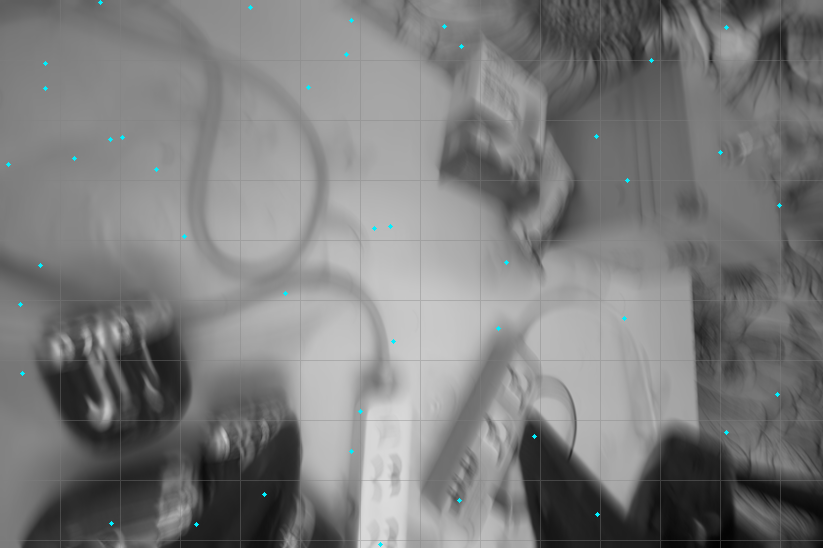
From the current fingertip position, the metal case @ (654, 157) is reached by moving 9 inches right, 1 inch up and 9 inches forward.
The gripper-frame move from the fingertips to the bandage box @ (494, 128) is 3 inches right, 2 inches up and 11 inches forward.
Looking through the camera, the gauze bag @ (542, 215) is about 13 inches away.
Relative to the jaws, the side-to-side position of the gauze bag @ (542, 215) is 5 inches right.
